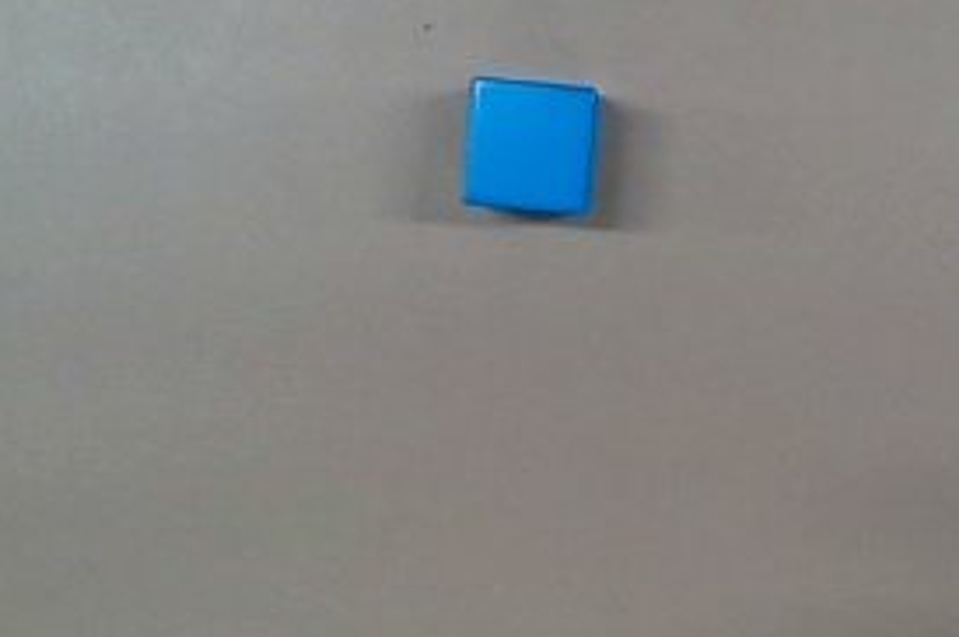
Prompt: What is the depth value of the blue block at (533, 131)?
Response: Looking through the camera, the blue block at (533, 131) is about 20.7 inches away.

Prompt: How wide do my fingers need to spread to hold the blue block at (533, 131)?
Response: The breadth of the blue block at (533, 131) is about 2.0 inches.

